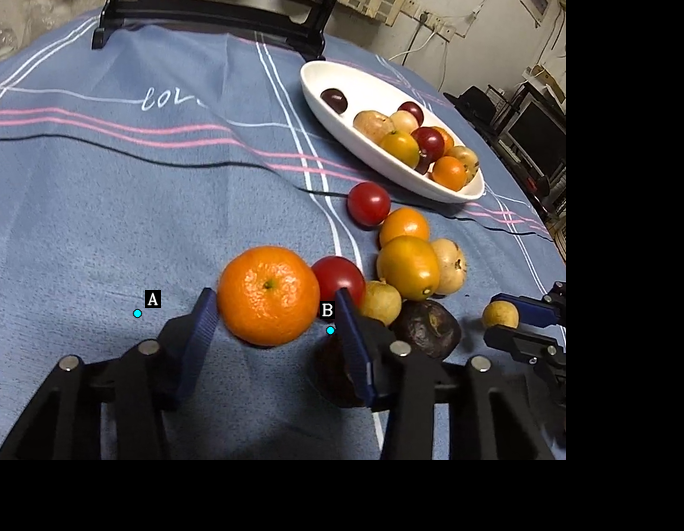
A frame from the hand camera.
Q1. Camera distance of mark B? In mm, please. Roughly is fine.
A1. 141

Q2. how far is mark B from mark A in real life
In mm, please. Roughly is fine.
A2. 96

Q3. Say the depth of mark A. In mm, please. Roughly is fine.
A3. 109

